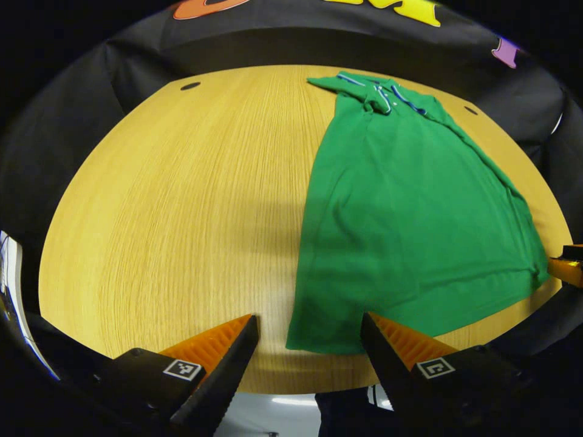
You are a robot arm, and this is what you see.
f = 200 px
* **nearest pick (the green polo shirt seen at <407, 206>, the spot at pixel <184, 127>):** green polo shirt seen at <407, 206>
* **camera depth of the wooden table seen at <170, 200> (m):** 0.175
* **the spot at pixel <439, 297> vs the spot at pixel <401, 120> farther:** spot at pixel <401, 120>
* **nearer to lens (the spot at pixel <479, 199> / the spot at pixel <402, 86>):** spot at pixel <479, 199>
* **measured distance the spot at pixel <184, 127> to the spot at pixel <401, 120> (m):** 0.350
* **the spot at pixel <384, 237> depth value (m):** 0.155
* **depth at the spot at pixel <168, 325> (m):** 0.120
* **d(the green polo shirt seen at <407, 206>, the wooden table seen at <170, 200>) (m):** 0.242
